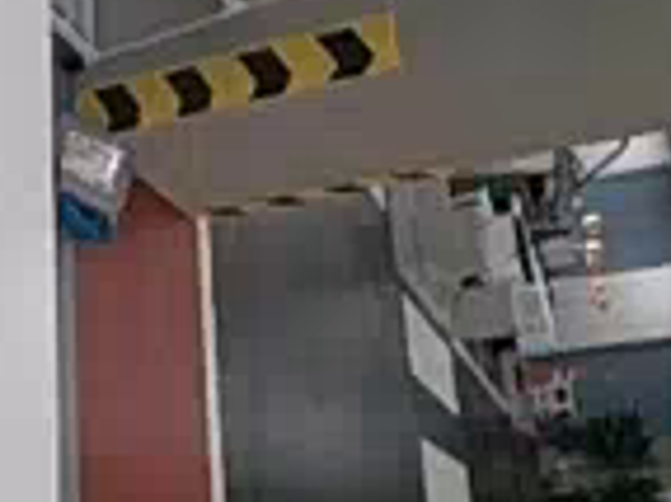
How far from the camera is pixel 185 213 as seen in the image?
315.1cm

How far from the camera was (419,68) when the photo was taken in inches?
95.07

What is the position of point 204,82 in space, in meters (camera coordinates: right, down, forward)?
(-0.316, -0.402, 2.424)

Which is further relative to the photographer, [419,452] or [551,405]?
[551,405]

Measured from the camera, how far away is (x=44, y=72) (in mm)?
610

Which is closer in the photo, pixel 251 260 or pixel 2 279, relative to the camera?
pixel 2 279

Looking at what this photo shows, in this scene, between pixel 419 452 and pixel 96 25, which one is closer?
pixel 96 25

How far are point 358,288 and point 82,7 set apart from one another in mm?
3428

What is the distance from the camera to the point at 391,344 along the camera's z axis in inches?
251.27

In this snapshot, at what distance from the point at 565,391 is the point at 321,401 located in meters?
10.81

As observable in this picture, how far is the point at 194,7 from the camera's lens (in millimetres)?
2457

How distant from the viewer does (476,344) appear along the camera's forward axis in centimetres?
1036.0

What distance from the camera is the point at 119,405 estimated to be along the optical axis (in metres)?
2.50

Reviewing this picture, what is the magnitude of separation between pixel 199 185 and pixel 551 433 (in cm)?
1241.9

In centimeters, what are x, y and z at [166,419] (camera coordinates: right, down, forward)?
(-46.7, 46.7, 278.3)

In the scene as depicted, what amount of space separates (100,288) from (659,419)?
1300.2 cm

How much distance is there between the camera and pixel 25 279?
54.6cm

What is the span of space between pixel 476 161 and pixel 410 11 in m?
0.73

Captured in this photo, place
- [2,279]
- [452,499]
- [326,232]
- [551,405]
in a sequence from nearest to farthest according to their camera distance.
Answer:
1. [2,279]
2. [326,232]
3. [452,499]
4. [551,405]

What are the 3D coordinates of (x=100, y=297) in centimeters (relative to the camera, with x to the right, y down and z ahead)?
(-58.6, 11.7, 249.6)

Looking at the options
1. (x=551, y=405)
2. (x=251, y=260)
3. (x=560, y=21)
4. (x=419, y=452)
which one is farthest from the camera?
(x=551, y=405)

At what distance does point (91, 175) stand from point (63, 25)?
1.238 feet

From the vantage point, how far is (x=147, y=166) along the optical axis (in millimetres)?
2748
